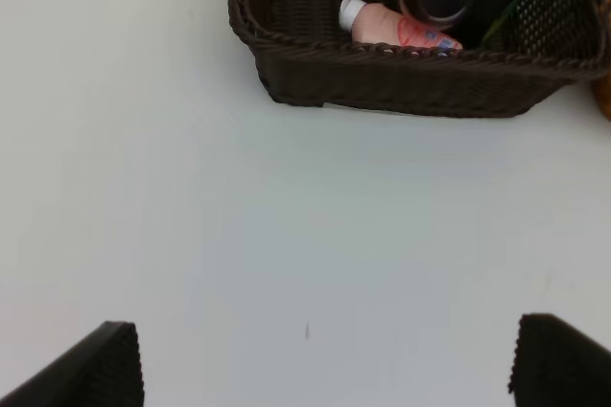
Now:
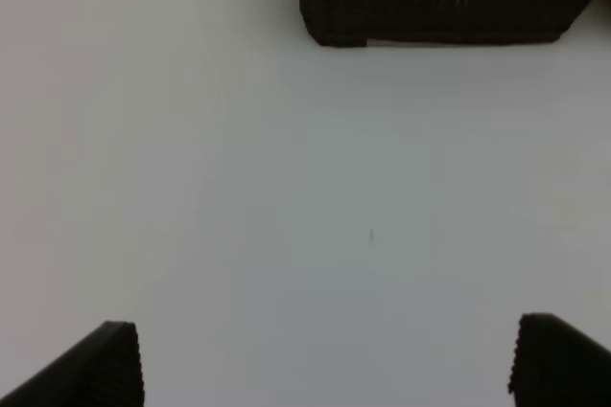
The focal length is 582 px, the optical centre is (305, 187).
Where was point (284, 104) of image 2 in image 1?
[231, 172]
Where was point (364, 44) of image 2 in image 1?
[321, 106]
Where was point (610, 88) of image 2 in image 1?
[559, 176]
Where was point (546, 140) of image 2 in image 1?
[489, 233]
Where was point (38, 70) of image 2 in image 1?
out of view
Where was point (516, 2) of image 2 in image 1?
[478, 90]
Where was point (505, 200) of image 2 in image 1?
[441, 302]
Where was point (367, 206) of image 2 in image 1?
[306, 301]
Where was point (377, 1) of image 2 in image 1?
[337, 78]
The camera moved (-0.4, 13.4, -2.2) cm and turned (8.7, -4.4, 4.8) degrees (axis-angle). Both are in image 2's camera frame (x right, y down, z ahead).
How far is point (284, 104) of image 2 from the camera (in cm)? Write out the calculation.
Same point in image 1: (231, 172)
Lens distortion: small
Corrected for the turn = (231, 172) rotated by (-8.7, 4.4, -4.8) degrees = (278, 265)
Shift in y = 265 - 104 = 161 px
Pixels from centre = 265 - 187 = 78 px
Depth = (focal length * move down - pixels from centre * move ahead) / shift = (582 * 13.4 - 78 * (-2.2)) / 161 = (7798.8 - (-171.6)) / 161 = 7970.4 / 161 = 49.5 cm
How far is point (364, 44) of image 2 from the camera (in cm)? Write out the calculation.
Same point in image 1: (321, 106)
Lens distortion: small
Corrected for the turn = (321, 106) rotated by (-8.7, 4.4, -4.8) degrees = (362, 192)
Shift in y = 192 - 44 = 148 px
Pixels from centre = 192 - 187 = 5 px
Depth = (focal length * move down - pixels from centre * move ahead) / shift = (582 * 13.4 - 5 * (-2.2)) / 148 = (7798.8 - (-11)) / 148 = 7809.8 / 148 = 52.8 cm
